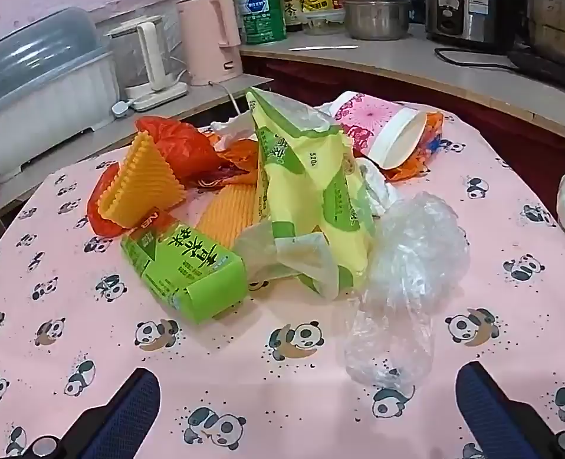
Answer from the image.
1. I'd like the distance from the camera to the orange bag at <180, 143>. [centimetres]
From the viewpoint of this photo, the orange bag at <180, 143> is 35.4 centimetres away.
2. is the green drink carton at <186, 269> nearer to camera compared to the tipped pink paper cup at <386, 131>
yes
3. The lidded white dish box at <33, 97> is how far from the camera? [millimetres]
The range from the camera to the lidded white dish box at <33, 97> is 604 millimetres.
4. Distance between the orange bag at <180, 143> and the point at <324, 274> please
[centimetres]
The orange bag at <180, 143> and the point at <324, 274> are 23.6 centimetres apart.
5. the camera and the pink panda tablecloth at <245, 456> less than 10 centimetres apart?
no
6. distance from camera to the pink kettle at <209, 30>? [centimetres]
The pink kettle at <209, 30> lies at roughly 78.9 centimetres from the camera.
